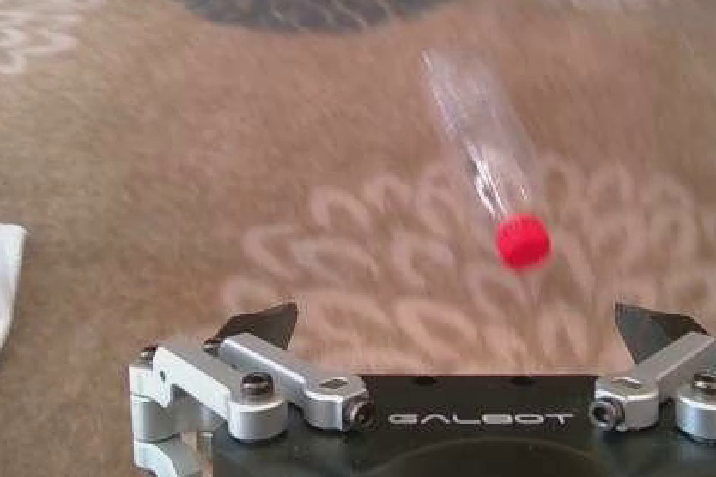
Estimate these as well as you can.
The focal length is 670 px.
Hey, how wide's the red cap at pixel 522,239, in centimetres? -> 3.0 cm
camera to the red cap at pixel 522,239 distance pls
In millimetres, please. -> 393 mm
